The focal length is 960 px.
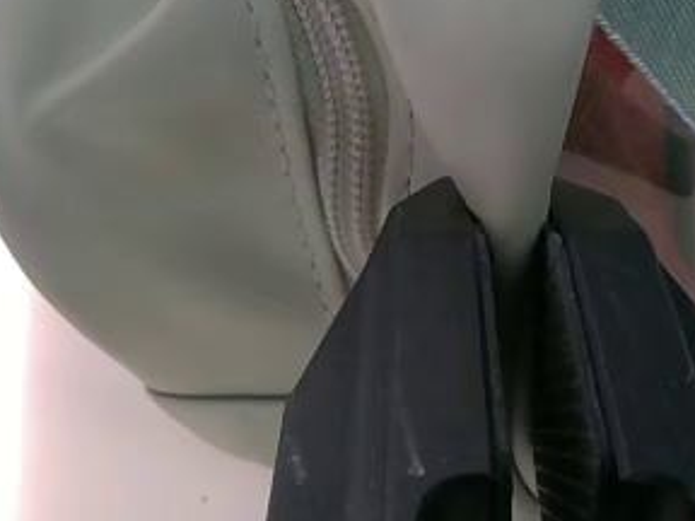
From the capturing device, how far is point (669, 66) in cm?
10.1

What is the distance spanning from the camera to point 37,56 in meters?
0.109

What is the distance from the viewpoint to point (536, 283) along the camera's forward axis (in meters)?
0.084

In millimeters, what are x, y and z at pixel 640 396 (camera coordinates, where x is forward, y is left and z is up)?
(65, -20, -9)

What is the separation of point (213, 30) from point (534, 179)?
0.126 feet

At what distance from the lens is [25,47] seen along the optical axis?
10.9 centimetres

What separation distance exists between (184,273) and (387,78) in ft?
0.132

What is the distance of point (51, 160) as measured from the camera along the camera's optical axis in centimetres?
11.0

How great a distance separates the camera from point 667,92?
0.104m

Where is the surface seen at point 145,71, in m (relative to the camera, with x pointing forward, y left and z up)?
(0.103, 0.022, 0.021)

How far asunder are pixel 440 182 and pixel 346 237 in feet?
0.072

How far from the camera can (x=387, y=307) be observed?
0.073 metres

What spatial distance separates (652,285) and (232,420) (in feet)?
0.292

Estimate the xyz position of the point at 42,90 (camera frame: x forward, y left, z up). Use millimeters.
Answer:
(108, 35, 19)

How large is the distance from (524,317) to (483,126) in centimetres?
1.8

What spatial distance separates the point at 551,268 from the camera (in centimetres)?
7.7

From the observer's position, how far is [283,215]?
4.39 inches
